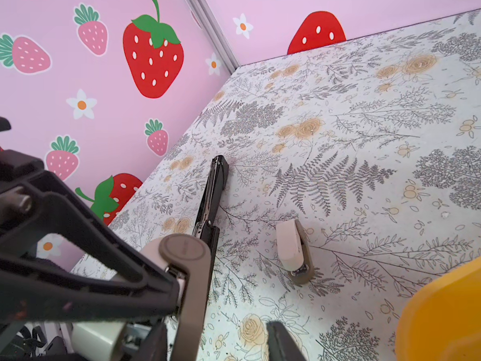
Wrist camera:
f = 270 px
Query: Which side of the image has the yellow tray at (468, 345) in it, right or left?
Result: Right
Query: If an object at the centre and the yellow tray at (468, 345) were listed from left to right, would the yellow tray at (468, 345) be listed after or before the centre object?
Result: After
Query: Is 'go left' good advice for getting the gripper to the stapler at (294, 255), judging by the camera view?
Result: No
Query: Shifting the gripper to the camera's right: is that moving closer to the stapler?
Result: Yes
